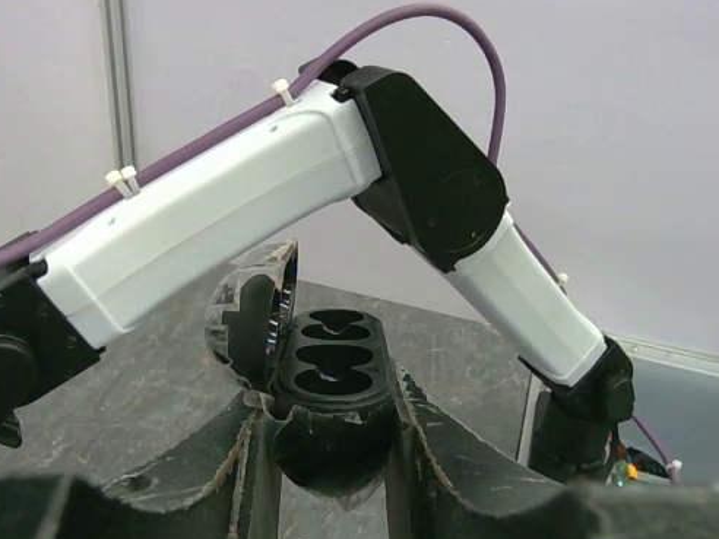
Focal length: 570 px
distance from camera to the point at 247,437: 9.4 centimetres.
distance from camera to the point at 487,368: 72.2 centimetres.
distance from camera to the point at 31,230: 83.9 centimetres.
distance from camera to the point at 348,88: 29.3 centimetres.
distance from camera to the point at 184,383: 63.2 centimetres.
distance from camera to the point at 518,405: 65.4 centimetres.
